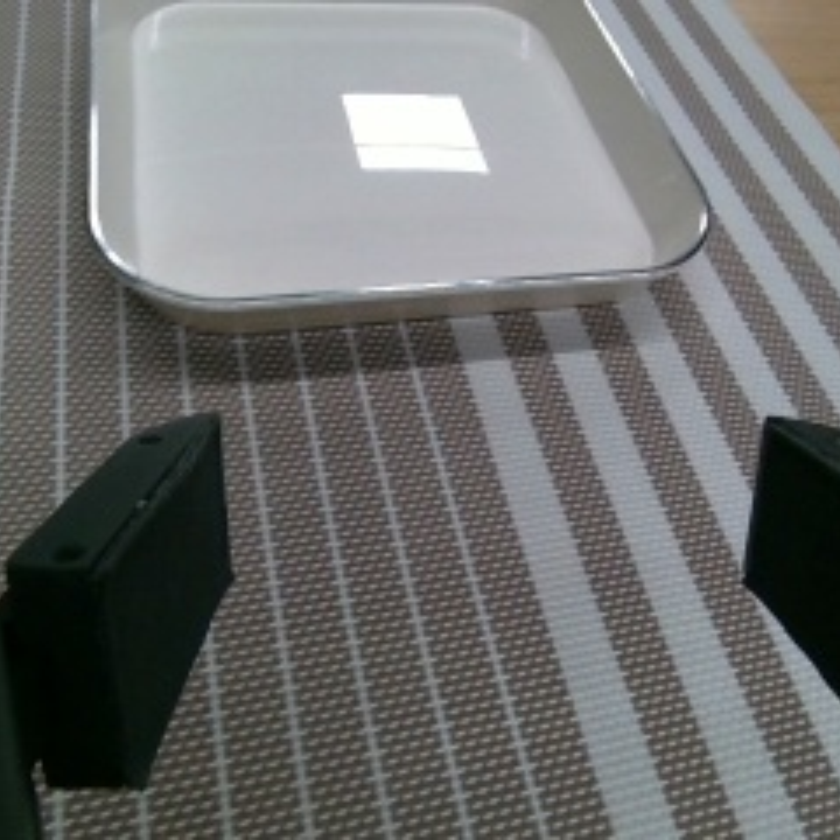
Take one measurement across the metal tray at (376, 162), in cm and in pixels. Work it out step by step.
True span ≈ 15.3 cm
Opposite edges: (92, 166), (684, 166)
Span in pixels = 684 - 92 = 592 px
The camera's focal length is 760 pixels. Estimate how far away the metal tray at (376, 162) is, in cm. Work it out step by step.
Distance = focal length · true span / span in pixels = 760 · 15.3 / 592 = 19.6 cm
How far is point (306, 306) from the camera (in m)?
0.161
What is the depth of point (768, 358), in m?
0.193
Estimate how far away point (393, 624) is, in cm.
14.3
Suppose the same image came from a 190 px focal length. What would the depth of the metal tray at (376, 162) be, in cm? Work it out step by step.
Distance = focal length · true span / span in pixels = 190 · 15.3 / 592 = 4.9 cm
